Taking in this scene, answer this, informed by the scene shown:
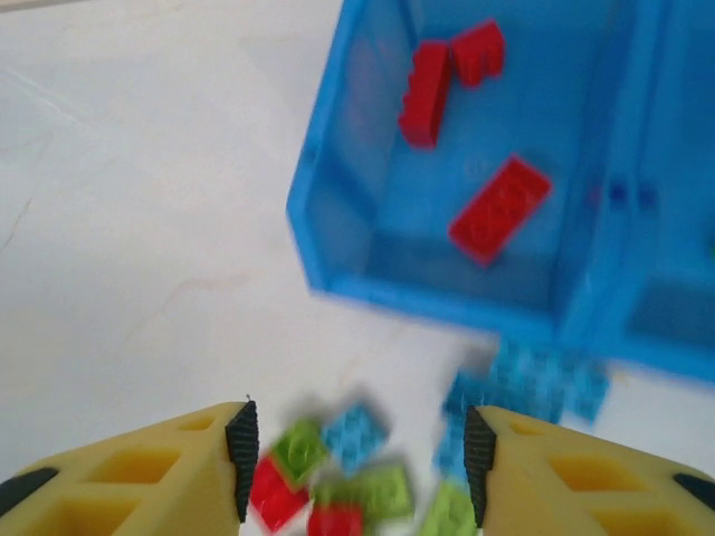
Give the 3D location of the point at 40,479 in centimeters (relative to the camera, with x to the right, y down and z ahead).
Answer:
(-4.4, 3.0, 6.1)

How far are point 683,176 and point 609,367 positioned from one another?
0.416ft

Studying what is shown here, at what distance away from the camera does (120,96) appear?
42.5 centimetres

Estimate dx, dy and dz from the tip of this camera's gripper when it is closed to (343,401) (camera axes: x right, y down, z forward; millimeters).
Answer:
(-10, 60, 214)

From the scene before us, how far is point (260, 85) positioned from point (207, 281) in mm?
175

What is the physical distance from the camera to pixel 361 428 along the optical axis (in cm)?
28.3

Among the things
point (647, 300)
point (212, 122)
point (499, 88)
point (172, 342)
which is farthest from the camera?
point (212, 122)

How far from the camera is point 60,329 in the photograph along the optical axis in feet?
1.287

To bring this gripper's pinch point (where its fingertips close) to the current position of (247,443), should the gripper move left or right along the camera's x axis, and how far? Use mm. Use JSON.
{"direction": "left", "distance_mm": 23}

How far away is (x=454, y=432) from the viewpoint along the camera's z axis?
10.42 inches

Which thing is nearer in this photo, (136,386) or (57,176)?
(136,386)

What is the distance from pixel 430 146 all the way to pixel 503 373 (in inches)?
6.41

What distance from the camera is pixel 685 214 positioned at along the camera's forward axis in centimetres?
26.5

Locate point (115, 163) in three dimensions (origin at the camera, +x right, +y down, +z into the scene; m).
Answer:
(-0.226, -0.098, 0.410)

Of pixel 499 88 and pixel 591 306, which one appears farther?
pixel 499 88

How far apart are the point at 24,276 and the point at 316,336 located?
12.13 inches

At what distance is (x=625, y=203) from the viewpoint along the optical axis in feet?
0.578

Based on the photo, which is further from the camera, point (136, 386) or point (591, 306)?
point (136, 386)

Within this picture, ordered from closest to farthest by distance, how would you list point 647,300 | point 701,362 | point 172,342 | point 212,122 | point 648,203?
point 648,203 → point 701,362 → point 647,300 → point 172,342 → point 212,122

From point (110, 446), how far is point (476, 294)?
0.826 feet

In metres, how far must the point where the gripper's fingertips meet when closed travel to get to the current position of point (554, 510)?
0.046

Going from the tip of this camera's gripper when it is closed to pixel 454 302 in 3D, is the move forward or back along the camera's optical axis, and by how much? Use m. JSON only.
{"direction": "forward", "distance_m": 0.150}

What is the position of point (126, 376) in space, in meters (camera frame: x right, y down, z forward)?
(-0.190, 0.091, 0.363)

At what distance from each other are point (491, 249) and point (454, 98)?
0.121 m

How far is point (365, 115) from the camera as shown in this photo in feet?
0.883

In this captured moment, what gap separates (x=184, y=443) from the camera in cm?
7.2

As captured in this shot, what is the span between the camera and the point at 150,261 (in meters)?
0.378
